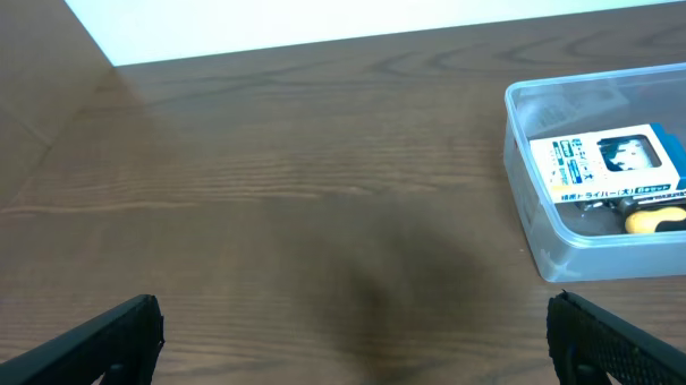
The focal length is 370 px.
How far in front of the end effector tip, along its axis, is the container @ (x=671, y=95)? 31.0 cm
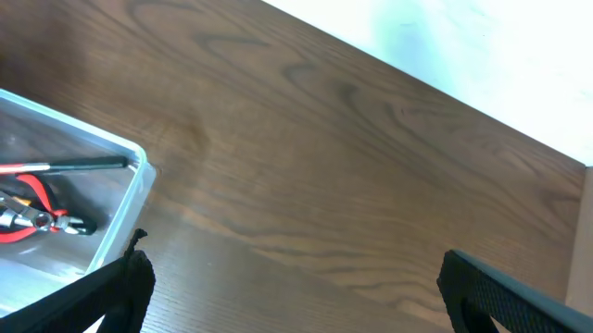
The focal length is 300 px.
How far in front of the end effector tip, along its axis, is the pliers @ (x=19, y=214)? 20.4 cm
